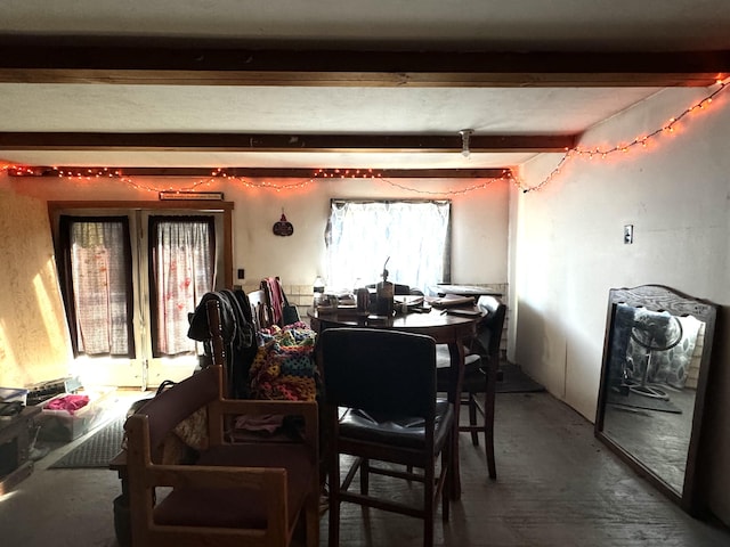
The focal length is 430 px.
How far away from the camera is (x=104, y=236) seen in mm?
4430

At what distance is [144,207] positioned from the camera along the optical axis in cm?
443

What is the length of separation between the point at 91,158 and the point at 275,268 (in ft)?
6.46

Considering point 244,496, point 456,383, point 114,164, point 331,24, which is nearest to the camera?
point 244,496

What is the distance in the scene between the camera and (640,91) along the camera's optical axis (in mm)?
2443

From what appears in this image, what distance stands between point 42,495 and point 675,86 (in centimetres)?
396

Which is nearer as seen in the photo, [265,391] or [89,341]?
[265,391]

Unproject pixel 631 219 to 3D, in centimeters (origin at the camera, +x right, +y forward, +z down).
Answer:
(166, 271, -34)

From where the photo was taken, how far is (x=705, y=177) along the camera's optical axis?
7.02 ft

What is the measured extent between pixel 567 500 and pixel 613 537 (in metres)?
0.29

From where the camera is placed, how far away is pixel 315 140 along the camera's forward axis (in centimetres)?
326

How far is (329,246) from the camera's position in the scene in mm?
4621

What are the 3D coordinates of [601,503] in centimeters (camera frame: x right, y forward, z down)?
(123, 225, 119)

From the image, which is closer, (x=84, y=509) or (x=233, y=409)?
(x=233, y=409)

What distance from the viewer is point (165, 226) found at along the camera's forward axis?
446 centimetres

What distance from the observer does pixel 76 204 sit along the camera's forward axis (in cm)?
437

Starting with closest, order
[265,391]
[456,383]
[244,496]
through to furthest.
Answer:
[244,496] < [456,383] < [265,391]

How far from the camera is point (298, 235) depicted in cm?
466

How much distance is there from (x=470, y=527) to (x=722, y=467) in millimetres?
1224

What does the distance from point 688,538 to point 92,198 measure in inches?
208

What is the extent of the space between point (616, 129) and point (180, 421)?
120 inches

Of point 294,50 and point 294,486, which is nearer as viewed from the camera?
point 294,486

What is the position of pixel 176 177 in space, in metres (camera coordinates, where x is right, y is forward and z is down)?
(-1.96, 4.50, -1.00)
